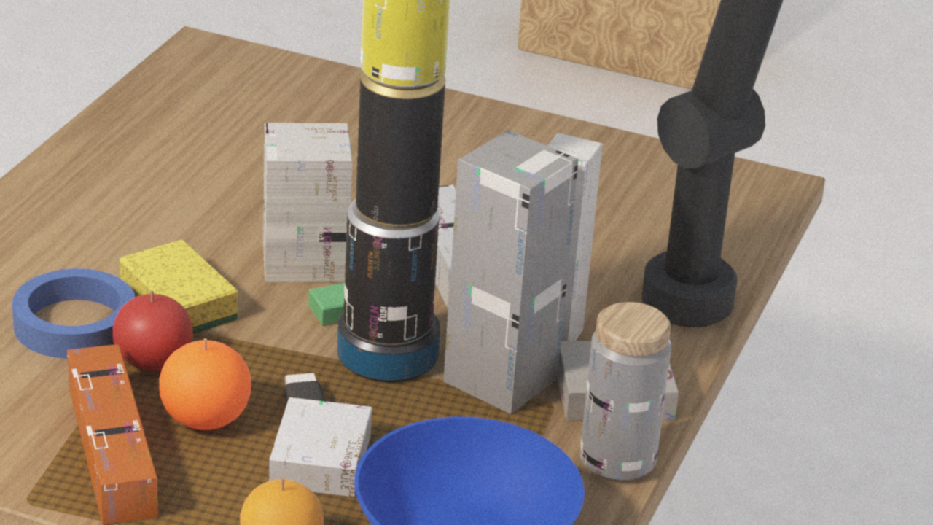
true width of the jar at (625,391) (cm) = 6
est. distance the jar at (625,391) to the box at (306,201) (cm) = 37
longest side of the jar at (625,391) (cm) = 14
